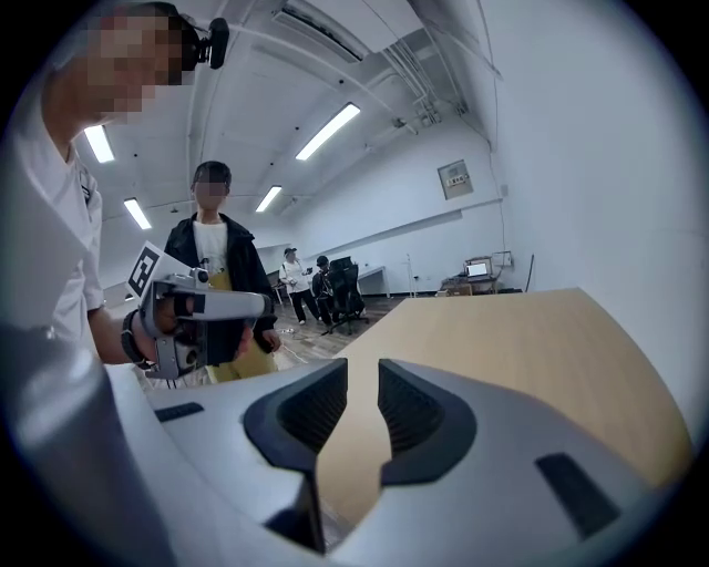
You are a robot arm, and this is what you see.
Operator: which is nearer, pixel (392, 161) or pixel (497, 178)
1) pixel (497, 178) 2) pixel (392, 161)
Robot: 1
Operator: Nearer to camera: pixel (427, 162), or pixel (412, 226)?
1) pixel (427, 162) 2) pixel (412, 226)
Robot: 1
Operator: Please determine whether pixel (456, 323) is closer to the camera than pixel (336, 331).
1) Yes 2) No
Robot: 1
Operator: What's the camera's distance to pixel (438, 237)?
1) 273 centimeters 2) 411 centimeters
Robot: 1
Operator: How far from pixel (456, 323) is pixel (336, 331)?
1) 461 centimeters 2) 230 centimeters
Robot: 2
